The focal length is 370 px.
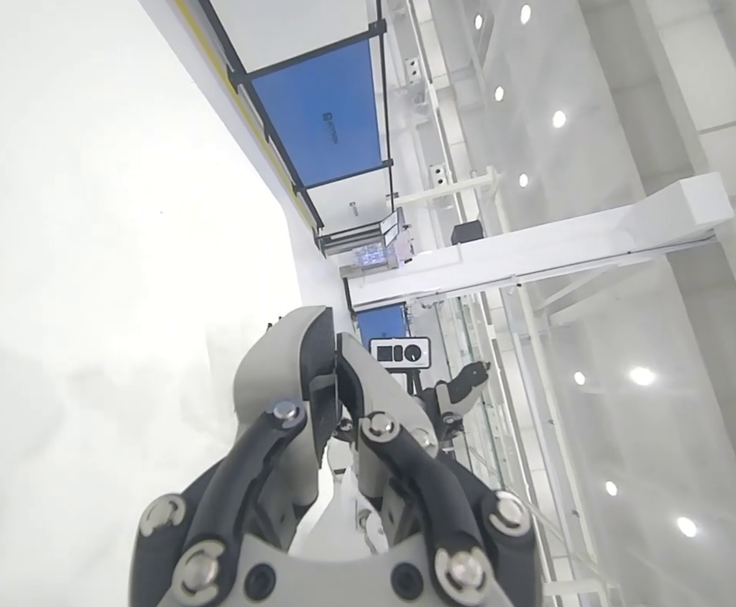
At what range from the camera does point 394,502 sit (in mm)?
80

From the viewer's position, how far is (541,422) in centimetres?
472.4

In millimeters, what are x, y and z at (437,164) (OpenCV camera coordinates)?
(919, -1864, 5022)

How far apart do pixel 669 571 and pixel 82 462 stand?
15.789 feet

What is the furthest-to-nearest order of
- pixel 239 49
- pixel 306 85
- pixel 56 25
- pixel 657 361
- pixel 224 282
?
pixel 657 361
pixel 306 85
pixel 239 49
pixel 224 282
pixel 56 25

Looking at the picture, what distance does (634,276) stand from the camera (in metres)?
3.44

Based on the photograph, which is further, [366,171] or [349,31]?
[366,171]

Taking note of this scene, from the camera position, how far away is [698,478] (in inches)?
115.53

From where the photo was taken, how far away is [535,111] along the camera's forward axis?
421.3 cm

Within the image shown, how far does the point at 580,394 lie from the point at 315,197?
3.68 meters

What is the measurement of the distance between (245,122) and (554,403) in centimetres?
461.5

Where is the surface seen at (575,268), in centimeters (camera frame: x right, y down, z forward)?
(167.8, -28.0, 308.7)

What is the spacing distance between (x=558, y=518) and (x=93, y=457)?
227.37 inches

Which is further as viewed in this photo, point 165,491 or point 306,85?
point 306,85

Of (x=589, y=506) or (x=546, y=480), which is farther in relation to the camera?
(x=546, y=480)

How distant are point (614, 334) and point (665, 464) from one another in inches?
48.53

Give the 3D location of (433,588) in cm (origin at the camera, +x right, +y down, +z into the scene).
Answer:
(1.1, 4.9, 5.8)

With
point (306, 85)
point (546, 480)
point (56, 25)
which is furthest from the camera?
point (546, 480)

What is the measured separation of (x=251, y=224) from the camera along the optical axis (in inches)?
20.40

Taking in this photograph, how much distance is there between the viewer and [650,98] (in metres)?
2.99

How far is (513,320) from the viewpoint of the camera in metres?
4.93

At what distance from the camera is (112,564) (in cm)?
16.8

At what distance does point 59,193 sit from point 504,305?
518.3 cm
